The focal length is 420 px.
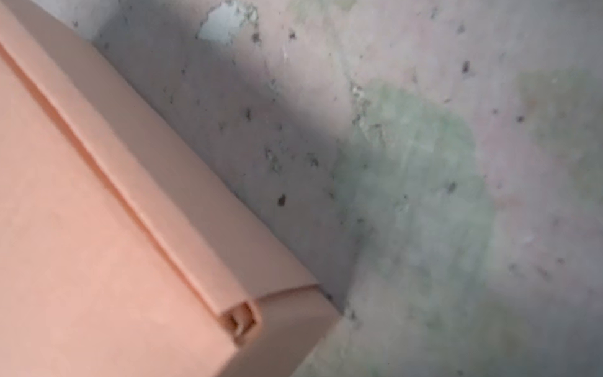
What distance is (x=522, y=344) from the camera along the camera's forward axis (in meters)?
0.085

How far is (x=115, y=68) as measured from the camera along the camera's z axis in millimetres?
125

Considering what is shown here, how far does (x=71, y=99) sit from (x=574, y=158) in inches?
3.84

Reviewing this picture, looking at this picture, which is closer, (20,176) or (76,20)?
(20,176)

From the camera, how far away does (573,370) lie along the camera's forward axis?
0.082m

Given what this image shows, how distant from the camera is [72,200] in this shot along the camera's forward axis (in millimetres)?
73

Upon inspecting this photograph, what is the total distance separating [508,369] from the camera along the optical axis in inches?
3.35

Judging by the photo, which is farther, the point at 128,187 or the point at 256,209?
the point at 256,209

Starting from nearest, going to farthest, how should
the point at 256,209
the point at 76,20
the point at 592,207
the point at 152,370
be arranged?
the point at 152,370 → the point at 592,207 → the point at 256,209 → the point at 76,20

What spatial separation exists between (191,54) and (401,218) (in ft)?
0.230

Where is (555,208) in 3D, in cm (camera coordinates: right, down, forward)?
(4.8, 0.4, 8.7)

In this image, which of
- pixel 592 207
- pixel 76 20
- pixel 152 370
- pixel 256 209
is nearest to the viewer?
pixel 152 370

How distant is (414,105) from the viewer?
0.097 m

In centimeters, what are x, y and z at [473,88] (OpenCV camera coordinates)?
(3.5, -1.9, 9.4)

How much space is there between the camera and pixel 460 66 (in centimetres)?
9.5

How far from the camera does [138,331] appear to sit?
0.065 meters

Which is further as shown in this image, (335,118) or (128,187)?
(335,118)

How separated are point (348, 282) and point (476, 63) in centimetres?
5.1

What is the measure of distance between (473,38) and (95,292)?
89 mm

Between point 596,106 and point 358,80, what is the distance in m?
0.046

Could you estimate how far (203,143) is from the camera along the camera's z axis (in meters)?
0.112

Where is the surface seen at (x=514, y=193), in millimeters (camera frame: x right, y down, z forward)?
(42, 1, 89)
